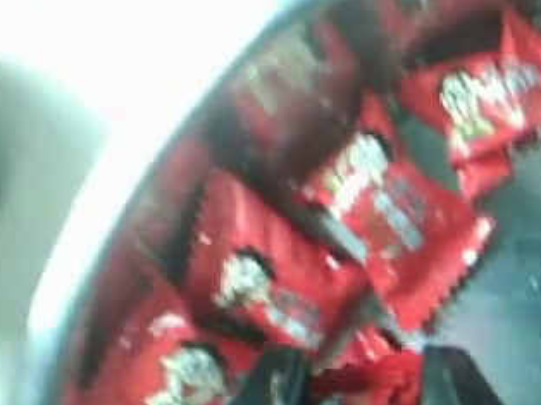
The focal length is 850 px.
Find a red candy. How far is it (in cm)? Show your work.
Pixel: (257, 273)
Opposite edges: (195, 230), (332, 330)
Size in pixels = √((332 − 195)² + (330 − 230)²) = 170 px
Real size ≈ 3.3 cm
Distance = focal length × real size / size in pixels = 850 × 3.3 / 170 = 16.5 cm
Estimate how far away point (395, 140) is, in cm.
16.9
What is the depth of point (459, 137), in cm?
16.4
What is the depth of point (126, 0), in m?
0.201
